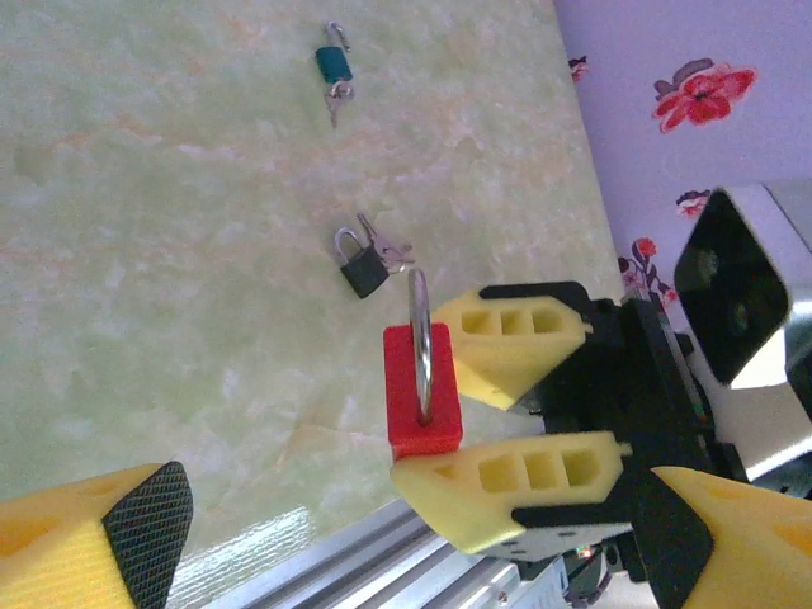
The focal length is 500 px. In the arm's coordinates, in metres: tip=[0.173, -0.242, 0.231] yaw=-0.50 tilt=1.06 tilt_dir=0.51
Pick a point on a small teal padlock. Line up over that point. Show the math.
Small teal padlock: pixel (331, 57)
Going straight down, the gripper lands at: (114, 458)
Error right in the picture ≈ 0.092 m
Error up in the picture ≈ 0.300 m
Picture right, in the arm's axes = (cos(yaw), sin(yaw)) = (cos(-0.50), sin(-0.50)) = (0.878, -0.479)
Picture up, in the arm's axes = (-sin(yaw), cos(yaw)) = (0.479, 0.878)
Move = error right * picture right + error up * picture up = 0.092 * (0.878, -0.479) + 0.300 * (0.479, 0.878) = (0.224, 0.219) m
Target = tip + move = (0.173, -0.242) + (0.224, 0.219) = (0.397, -0.023) m
Length of the move = sqrt(0.224^2 + 0.219^2) = 0.313 m
Lined up to begin with (within 0.02 m)? 0.313 >= 0.02, so no
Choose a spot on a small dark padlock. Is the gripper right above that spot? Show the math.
Small dark padlock: pixel (364, 269)
Going straight down, the gripper lands at: (114, 458)
Error right in the picture ≈ 0.137 m
Error up in the picture ≈ 0.137 m
Picture right, in the arm's axes = (cos(yaw), sin(yaw)) = (cos(-0.50), sin(-0.50)) = (0.878, -0.479)
Picture up, in the arm's axes = (-sin(yaw), cos(yaw)) = (0.479, 0.878)
Move = error right * picture right + error up * picture up = 0.137 * (0.878, -0.479) + 0.137 * (0.479, 0.878) = (0.186, 0.055) m
Target = tip + move = (0.173, -0.242) + (0.186, 0.055) = (0.359, -0.187) m
Length of the move = sqrt(0.186^2 + 0.055^2) = 0.194 m
Lined up (within 0.02 m)? 0.194 >= 0.02, so no
